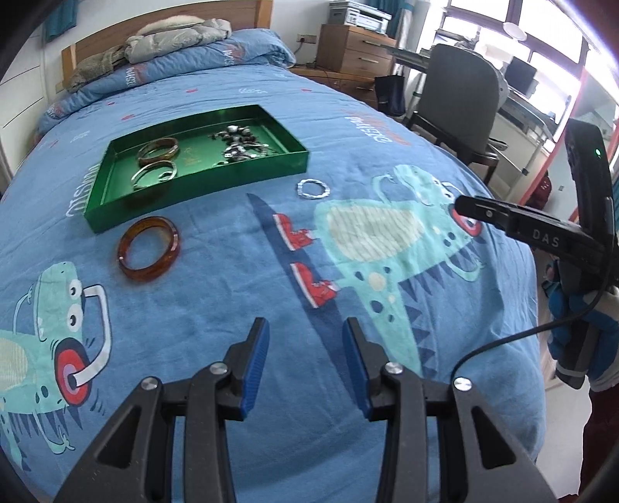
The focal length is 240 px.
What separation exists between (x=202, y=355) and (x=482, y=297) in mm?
321

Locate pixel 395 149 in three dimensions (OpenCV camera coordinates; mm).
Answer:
(176, -219, 410)

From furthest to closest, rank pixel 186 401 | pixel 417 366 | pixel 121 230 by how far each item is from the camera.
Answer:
pixel 121 230, pixel 417 366, pixel 186 401

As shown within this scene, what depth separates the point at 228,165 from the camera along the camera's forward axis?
0.814 feet

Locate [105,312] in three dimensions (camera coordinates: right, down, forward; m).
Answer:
(-0.197, 0.051, 0.166)

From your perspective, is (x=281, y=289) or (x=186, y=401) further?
(x=281, y=289)

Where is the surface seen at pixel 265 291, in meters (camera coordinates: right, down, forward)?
(-0.035, 0.027, 0.206)

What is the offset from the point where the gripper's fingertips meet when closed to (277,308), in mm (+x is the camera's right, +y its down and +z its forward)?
(-24, 6, 68)

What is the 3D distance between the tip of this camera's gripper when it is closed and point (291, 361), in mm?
67

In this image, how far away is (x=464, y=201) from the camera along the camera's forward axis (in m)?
0.17

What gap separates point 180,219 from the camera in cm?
23.7

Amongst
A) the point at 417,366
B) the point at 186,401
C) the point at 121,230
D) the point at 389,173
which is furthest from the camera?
the point at 389,173

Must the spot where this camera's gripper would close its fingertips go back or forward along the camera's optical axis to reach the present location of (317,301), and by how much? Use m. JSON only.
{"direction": "forward", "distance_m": 0.078}

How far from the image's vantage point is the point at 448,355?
20.4 cm

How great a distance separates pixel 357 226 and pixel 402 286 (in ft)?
0.28

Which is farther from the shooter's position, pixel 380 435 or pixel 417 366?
pixel 417 366

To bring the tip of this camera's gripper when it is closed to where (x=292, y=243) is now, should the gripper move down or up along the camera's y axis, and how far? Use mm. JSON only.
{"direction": "up", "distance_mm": 52}

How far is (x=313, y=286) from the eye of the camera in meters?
0.22

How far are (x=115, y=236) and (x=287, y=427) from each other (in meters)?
0.27

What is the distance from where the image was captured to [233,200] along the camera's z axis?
0.851 ft

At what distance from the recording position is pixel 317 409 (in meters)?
0.16

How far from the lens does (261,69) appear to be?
0.90 meters

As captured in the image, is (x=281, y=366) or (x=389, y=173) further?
(x=389, y=173)

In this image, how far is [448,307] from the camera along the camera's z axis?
0.755 ft

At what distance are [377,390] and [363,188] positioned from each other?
0.29m

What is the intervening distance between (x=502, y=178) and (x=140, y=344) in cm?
202.6
